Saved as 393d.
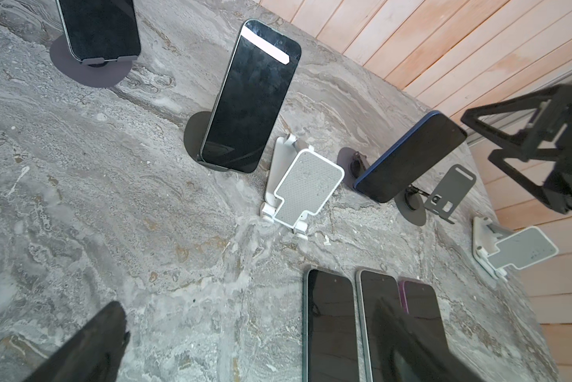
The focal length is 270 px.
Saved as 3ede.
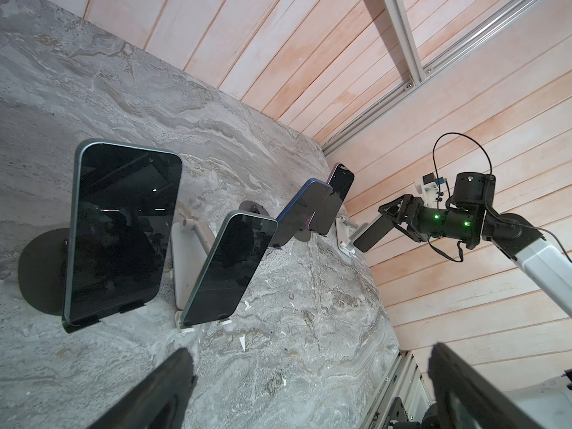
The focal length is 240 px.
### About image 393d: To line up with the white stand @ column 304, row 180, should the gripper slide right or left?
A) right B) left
A

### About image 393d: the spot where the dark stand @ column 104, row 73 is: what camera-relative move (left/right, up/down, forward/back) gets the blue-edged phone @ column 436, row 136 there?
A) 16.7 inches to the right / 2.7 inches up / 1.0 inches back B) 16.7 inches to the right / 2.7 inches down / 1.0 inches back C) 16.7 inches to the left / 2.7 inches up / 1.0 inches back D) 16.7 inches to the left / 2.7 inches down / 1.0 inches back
C

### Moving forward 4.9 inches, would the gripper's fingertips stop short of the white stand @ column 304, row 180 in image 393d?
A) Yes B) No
A

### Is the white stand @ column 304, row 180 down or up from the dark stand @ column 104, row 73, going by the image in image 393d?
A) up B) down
B

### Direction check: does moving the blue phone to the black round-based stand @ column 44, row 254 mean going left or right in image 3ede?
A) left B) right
A

